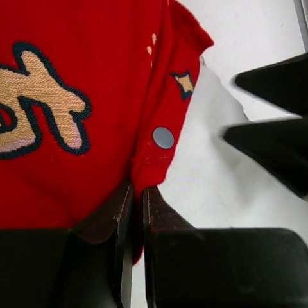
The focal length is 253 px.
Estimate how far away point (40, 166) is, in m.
0.136
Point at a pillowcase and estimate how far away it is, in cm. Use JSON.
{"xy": [60, 96], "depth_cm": 13.8}
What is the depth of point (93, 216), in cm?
9.2
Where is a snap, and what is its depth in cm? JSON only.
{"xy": [163, 137], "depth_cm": 14.9}
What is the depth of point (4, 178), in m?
0.134
